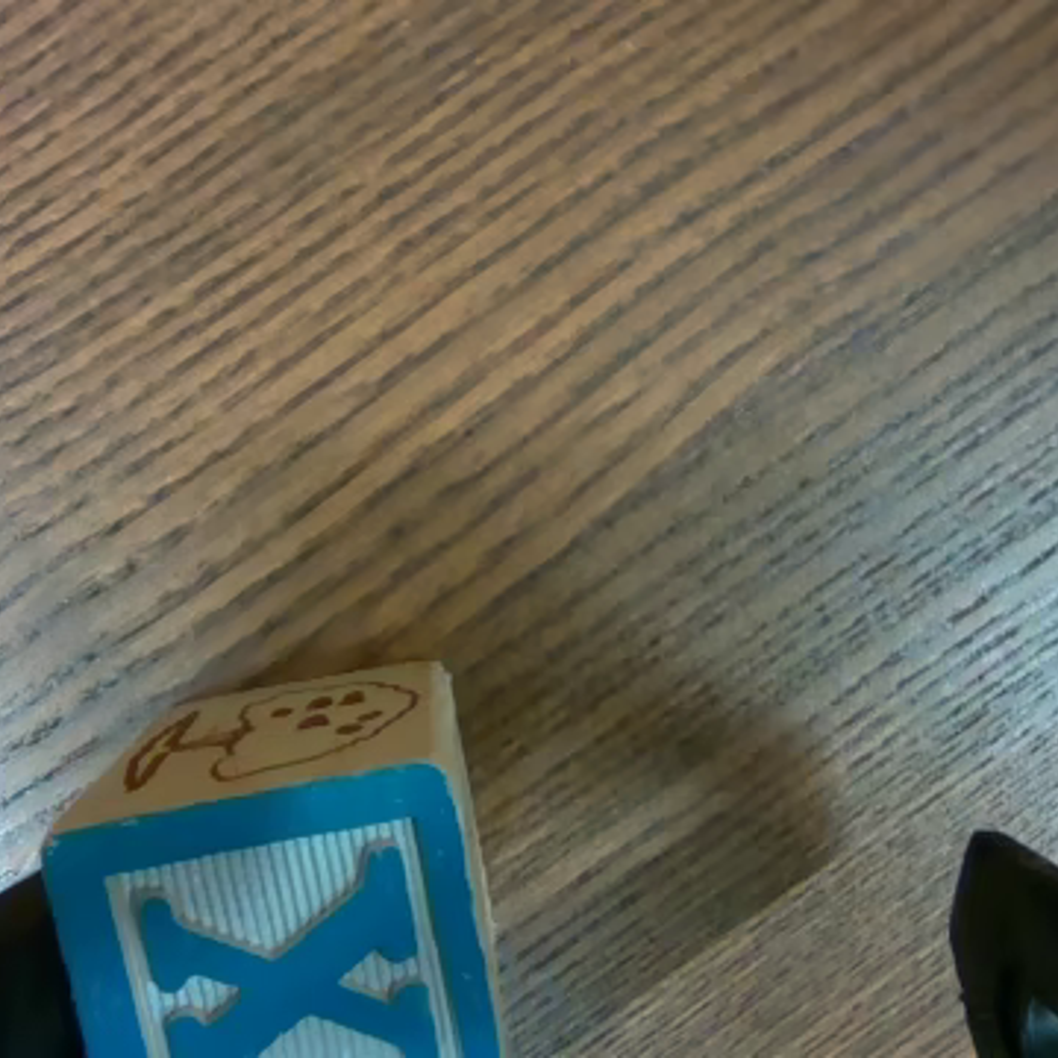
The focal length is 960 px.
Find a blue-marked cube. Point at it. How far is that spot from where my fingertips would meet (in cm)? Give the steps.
Where the fingertips would meet: at (559, 877), depth ≈ 9.5 cm
Blue-marked cube: at (260, 862), depth ≈ 6.8 cm
Forward = object depth − fingertip depth = 6.8 − 9.5 = -2.7 cm
Right of the fingertips ≈ -2.1 cm
Down from the fingertips ≈ -1.1 cm
Straight-line distance = √(forward² + right² + down²) = √((-2.7)² + (-2.1)² + (-1.1)²) = 3.6 cm
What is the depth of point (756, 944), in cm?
10.7
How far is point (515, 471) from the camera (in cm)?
9.8
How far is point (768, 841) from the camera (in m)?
0.106
